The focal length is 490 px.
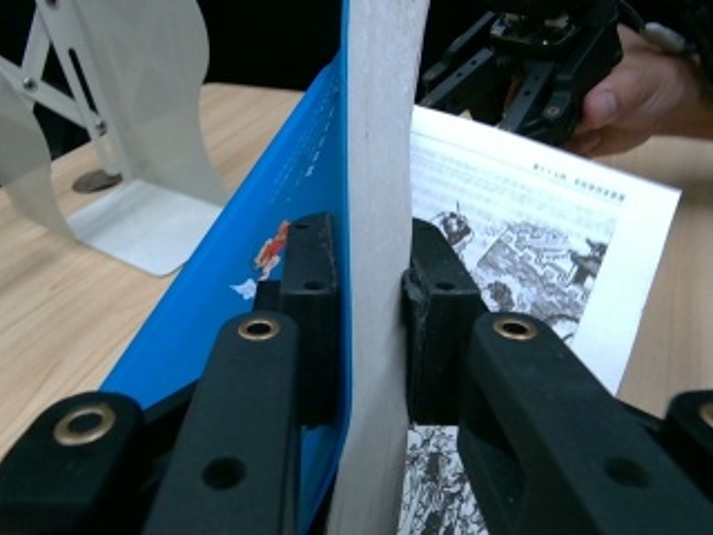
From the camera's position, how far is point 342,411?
8.6 cm

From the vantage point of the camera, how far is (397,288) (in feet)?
0.306

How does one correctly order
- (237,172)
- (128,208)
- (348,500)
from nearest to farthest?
(348,500), (128,208), (237,172)

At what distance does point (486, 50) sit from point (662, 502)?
0.919 feet

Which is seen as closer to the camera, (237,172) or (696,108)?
(696,108)

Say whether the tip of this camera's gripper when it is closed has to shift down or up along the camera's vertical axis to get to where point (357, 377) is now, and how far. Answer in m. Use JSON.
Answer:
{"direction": "down", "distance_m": 0.017}

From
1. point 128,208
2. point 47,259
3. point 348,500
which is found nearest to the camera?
point 348,500

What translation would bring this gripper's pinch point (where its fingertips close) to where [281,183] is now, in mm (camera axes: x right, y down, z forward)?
(-27, -29, 42)

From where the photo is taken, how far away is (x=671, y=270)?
0.300m

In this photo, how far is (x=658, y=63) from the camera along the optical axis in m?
0.277

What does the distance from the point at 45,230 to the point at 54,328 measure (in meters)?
0.127

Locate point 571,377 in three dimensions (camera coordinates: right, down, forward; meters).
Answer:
(0.028, 0.014, 0.065)

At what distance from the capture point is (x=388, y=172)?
0.097m

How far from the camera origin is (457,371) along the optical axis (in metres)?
0.085

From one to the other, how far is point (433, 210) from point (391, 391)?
0.077 meters

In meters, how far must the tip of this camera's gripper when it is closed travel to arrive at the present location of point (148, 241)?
0.283

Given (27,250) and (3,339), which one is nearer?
(3,339)

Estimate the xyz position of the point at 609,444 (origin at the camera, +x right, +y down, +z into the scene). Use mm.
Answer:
(27, 19, 53)

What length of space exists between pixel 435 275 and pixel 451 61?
23.9 cm

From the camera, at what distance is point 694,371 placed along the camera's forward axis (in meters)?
0.242

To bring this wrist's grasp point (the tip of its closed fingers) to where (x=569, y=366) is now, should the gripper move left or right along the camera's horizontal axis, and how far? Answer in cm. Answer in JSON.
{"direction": "right", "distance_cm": 2.6}

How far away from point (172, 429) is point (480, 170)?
0.121 metres

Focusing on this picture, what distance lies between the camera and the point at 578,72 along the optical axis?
0.791 ft

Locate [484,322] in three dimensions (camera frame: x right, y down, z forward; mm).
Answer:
(20, 9, 78)

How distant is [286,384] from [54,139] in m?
1.257

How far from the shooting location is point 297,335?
0.074 metres

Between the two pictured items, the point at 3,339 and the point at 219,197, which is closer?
the point at 3,339
